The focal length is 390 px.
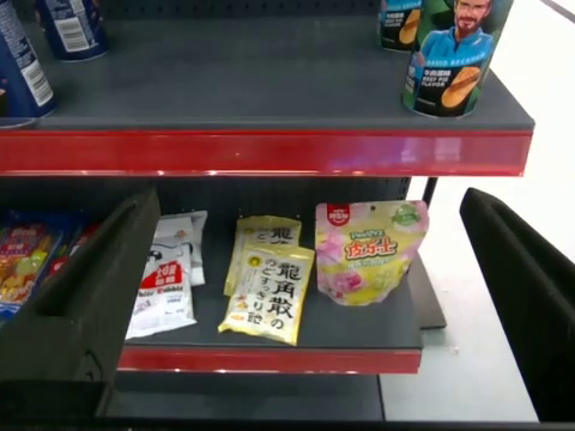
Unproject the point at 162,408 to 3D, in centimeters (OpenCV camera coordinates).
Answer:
(-30.2, 47.0, 95.1)

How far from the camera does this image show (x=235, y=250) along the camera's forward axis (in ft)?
2.491

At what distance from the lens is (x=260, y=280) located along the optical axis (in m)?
0.706

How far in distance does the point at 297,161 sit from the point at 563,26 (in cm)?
334.1

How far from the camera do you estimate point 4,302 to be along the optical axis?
2.194ft

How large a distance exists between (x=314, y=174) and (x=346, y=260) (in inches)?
12.37

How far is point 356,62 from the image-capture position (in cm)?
43.0

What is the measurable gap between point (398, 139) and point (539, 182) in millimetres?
1773

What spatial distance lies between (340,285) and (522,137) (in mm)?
398

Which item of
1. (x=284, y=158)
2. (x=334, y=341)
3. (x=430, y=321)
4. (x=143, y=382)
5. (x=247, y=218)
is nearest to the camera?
(x=284, y=158)

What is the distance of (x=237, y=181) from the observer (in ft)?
2.589

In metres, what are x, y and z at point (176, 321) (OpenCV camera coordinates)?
(-0.186, 0.180, 0.663)

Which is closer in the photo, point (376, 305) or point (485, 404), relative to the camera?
point (376, 305)

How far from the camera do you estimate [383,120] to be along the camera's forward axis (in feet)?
1.099

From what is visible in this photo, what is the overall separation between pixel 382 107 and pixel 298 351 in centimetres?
43.3

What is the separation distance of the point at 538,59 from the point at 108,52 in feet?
9.139

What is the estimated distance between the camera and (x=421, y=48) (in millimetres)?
320

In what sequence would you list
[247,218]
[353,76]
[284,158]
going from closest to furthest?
1. [284,158]
2. [353,76]
3. [247,218]

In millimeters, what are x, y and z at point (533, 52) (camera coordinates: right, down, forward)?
(1563, -1038, 2540)

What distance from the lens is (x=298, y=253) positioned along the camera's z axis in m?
0.753

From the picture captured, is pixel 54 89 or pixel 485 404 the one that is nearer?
pixel 54 89

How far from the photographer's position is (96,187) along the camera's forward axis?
79.0 centimetres

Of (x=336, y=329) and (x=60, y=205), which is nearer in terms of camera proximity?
(x=336, y=329)
